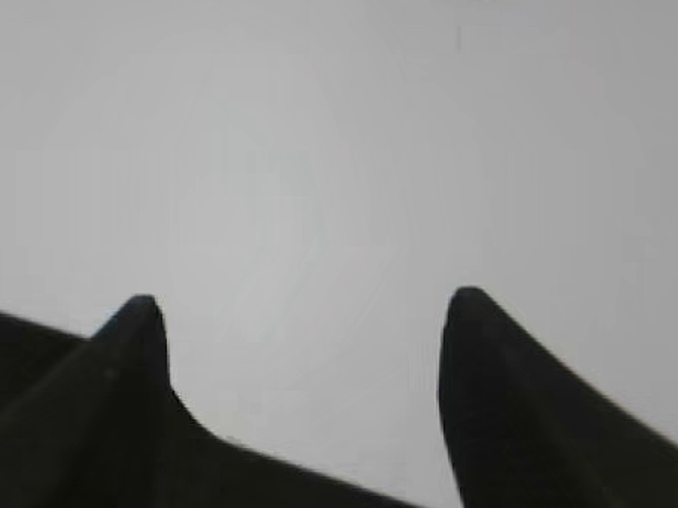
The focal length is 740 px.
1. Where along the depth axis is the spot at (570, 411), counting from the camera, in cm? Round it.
9 cm
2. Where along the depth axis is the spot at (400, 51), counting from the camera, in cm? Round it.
40 cm
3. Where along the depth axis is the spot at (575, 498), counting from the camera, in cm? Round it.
7 cm
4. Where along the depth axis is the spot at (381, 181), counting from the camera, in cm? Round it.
37 cm
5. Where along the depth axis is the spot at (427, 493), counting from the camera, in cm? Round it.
31 cm
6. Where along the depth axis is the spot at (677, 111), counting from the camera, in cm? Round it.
37 cm
